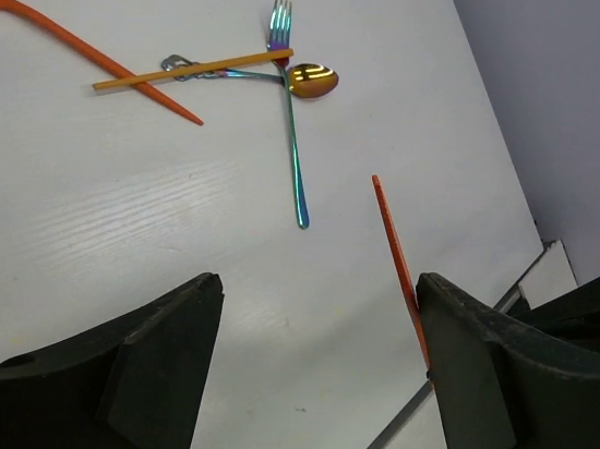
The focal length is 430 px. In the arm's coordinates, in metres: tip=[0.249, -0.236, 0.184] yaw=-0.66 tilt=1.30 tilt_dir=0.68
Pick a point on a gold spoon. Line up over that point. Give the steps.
Gold spoon: pixel (312, 81)
Going straight down, the gripper lands at: (152, 325)
Offset right in the image ≈ 0.106 m
Offset up in the image ≈ 0.229 m
Image right, in the arm's axes = (cos(yaw), sin(yaw)) = (cos(-0.66), sin(-0.66)) = (0.790, -0.613)
Image up, in the arm's axes = (-sin(yaw), cos(yaw)) = (0.613, 0.790)
Move = offset right × image right + offset up × image up = 0.106 × (0.790, -0.613) + 0.229 × (0.613, 0.790) = (0.224, 0.116) m
Goal = tip + move = (0.249, -0.236) + (0.224, 0.116) = (0.473, -0.120) m
Length of the move = √(0.224² + 0.116²) = 0.252 m
Lined up to begin with (within 0.02 m)? 0.252 ≥ 0.02, so no
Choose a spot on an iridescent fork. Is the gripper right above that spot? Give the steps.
Iridescent fork: pixel (280, 23)
Going straight down, the gripper lands at: (152, 325)
Offset right in the image ≈ 0.072 m
Offset up in the image ≈ 0.280 m
Image right, in the arm's axes = (cos(yaw), sin(yaw)) = (cos(-0.66), sin(-0.66)) = (0.790, -0.613)
Image up, in the arm's axes = (-sin(yaw), cos(yaw)) = (0.613, 0.790)
Move = offset right × image right + offset up × image up = 0.072 × (0.790, -0.613) + 0.280 × (0.613, 0.790) = (0.229, 0.177) m
Goal = tip + move = (0.249, -0.236) + (0.229, 0.177) = (0.478, -0.059) m
Length of the move = √(0.229² + 0.177²) = 0.289 m
Lined up (within 0.02 m)? 0.289 ≥ 0.02, so no
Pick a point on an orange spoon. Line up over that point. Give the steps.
Orange spoon: pixel (7, 4)
Going straight down, the gripper lands at: (152, 325)
Offset right in the image ≈ -0.114 m
Offset up in the image ≈ 0.179 m
Image right, in the arm's axes = (cos(yaw), sin(yaw)) = (cos(-0.66), sin(-0.66)) = (0.790, -0.613)
Image up, in the arm's axes = (-sin(yaw), cos(yaw)) = (0.613, 0.790)
Move = offset right × image right + offset up × image up = -0.114 × (0.790, -0.613) + 0.179 × (0.613, 0.790) = (0.020, 0.211) m
Goal = tip + move = (0.249, -0.236) + (0.020, 0.211) = (0.269, -0.025) m
Length of the move = √(0.020² + 0.211²) = 0.212 m
Lined up to begin with (within 0.02 m)? 0.212 ≥ 0.02, so no
